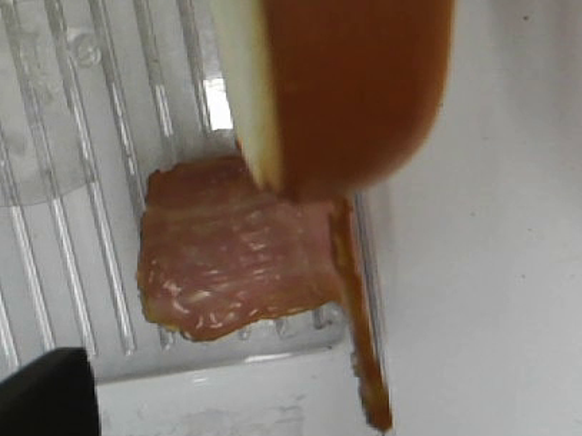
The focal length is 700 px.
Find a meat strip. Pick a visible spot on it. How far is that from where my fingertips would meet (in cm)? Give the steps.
Where the fingertips would meet: at (362, 394), depth ≈ 12.1 cm
Meat strip: at (239, 262), depth ≈ 18.2 cm
Ahead = object depth − fingertip depth = 18.2 − 12.1 = 6.1 cm
Right of the fingertips ≈ -3.2 cm
Down from the fingertips ≈ -1.8 cm
Total distance = √(ahead² + right² + down²) = √(6.1² + (-3.2)² + (-1.8)²) = 7.1 cm
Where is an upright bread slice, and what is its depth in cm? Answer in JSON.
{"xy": [339, 26], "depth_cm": 6.2}
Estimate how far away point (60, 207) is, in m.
0.20
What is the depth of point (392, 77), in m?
0.07
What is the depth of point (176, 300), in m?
0.18
